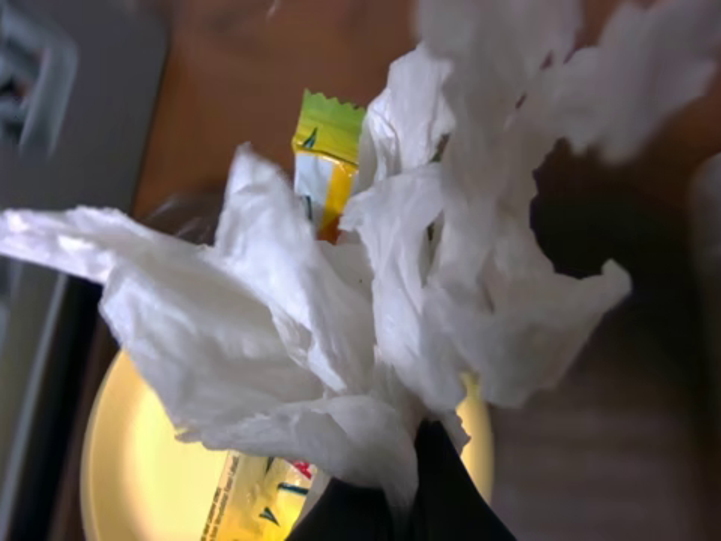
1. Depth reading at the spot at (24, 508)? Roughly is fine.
I'd estimate 24 cm.
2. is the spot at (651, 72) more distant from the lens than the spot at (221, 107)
no
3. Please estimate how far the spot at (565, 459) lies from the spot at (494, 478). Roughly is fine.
roughly 3 cm
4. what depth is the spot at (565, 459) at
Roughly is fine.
22 cm from the camera.
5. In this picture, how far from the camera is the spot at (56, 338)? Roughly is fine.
Roughly 26 cm from the viewpoint.
